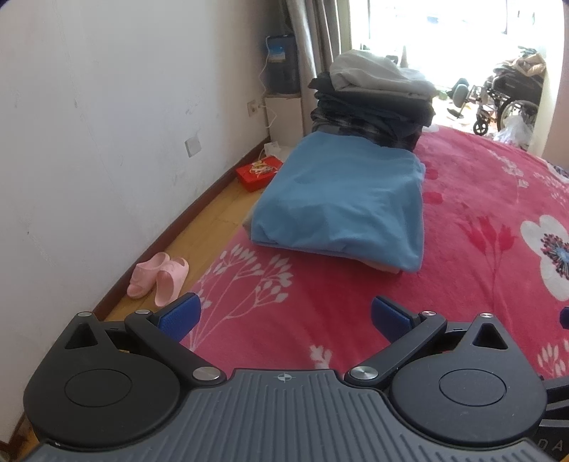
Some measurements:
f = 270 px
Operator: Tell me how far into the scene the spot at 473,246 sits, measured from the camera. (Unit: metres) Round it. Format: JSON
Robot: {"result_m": 0.36}
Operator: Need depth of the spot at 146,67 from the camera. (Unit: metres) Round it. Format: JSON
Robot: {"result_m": 0.75}
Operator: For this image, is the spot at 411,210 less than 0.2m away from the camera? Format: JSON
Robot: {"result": false}
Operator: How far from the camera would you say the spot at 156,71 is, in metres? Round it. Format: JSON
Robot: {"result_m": 0.80}
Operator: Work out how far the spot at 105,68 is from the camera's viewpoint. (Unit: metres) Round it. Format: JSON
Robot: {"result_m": 0.61}
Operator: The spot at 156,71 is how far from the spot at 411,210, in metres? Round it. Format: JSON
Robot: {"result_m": 1.02}
